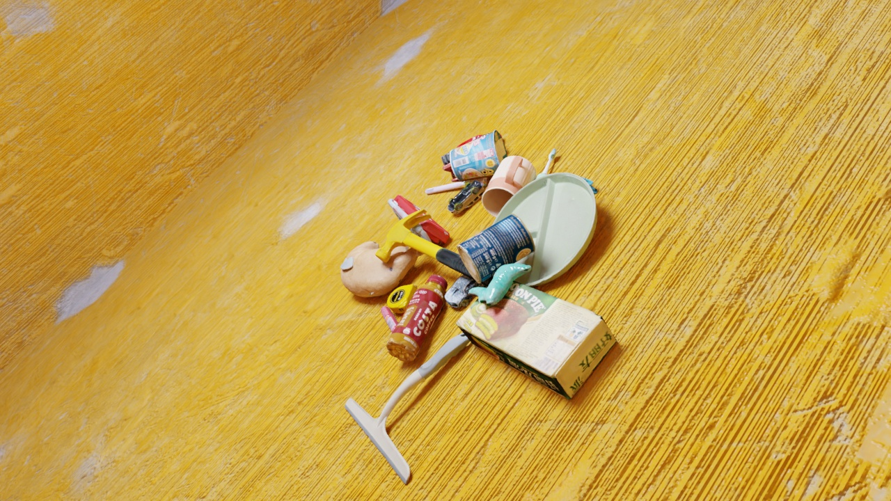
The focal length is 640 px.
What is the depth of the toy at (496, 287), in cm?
101.5
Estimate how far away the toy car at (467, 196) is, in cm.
138.5
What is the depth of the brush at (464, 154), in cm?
146.4
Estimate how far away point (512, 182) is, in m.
1.217
